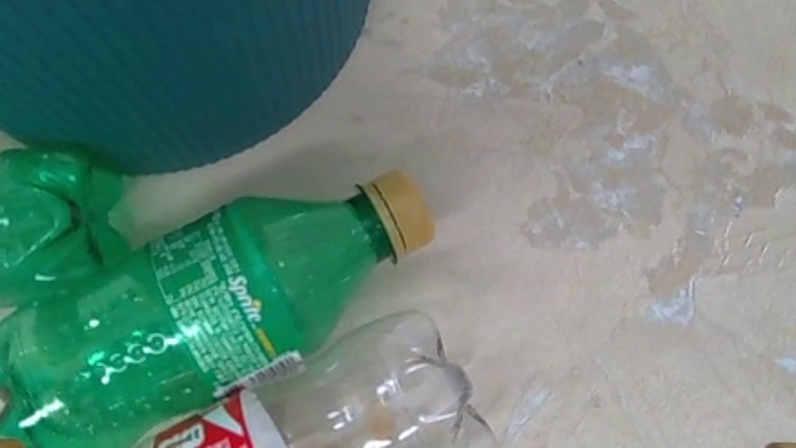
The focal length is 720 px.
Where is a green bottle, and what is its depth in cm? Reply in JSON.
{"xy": [214, 308], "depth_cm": 22.5}
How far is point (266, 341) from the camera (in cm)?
23.2
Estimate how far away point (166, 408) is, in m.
0.234
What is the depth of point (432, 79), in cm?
31.6
